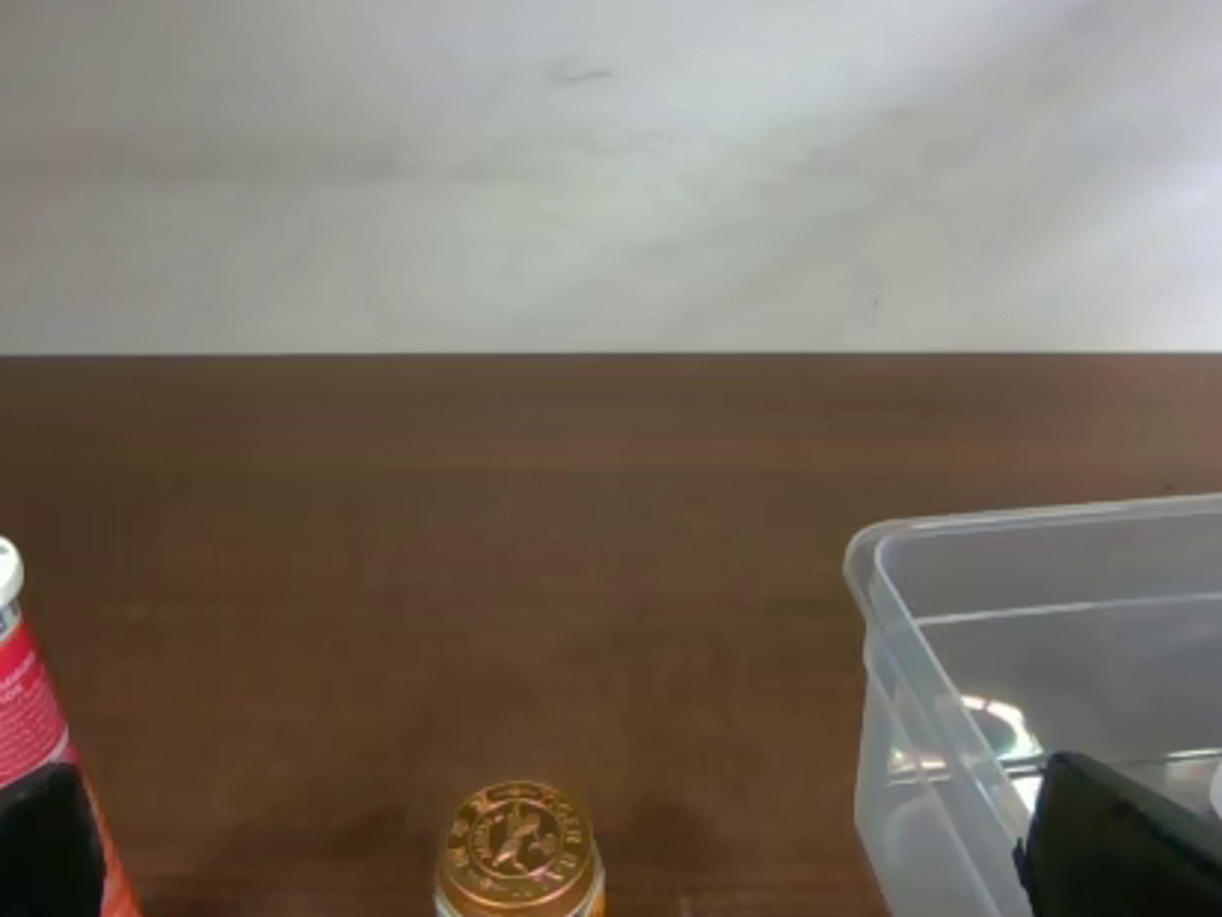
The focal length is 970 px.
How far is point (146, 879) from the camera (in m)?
0.296
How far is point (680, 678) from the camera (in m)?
0.368
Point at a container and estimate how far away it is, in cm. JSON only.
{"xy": [1146, 633], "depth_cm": 31.3}
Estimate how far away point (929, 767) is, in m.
0.213
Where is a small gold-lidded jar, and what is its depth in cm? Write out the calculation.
Pixel: (520, 865)
Edge pixels: (437, 891), (603, 891)
Size in the image = 603 - 437 = 166 px
True size ≈ 4.2 cm
Distance = focal length * true size / size in the image = 970 * 4.2 / 166 = 24.5 cm
